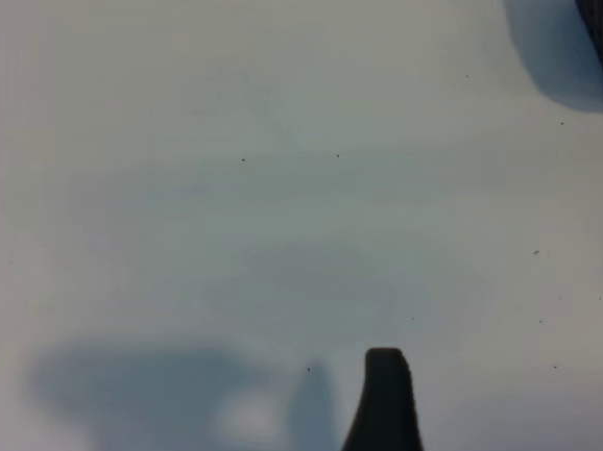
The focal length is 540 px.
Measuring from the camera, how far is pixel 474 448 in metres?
0.179

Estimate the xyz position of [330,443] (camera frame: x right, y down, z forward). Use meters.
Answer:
(0.010, 0.072, 0.183)

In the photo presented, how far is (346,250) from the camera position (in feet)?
0.704

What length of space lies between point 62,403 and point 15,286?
0.172ft

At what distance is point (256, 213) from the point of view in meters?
0.225

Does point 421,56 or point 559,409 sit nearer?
point 559,409

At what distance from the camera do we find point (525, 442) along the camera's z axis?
179 millimetres

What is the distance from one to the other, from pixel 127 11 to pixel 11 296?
0.526 feet

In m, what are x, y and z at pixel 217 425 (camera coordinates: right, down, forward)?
(-0.028, 0.068, 0.188)

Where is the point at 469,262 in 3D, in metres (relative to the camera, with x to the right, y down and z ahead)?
(0.065, 0.014, 0.208)

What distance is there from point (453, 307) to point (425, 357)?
2.2 cm

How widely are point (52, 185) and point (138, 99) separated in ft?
0.184

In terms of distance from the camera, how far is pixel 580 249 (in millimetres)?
208

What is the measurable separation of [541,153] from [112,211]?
0.184 m

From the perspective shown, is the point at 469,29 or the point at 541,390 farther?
the point at 469,29

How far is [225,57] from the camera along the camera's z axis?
26.6cm

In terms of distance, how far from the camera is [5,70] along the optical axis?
10.75 inches

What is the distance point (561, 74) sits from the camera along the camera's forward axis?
248 mm

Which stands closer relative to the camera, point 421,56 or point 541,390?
point 541,390

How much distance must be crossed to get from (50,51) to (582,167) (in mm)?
260

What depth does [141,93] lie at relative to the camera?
26.0 centimetres
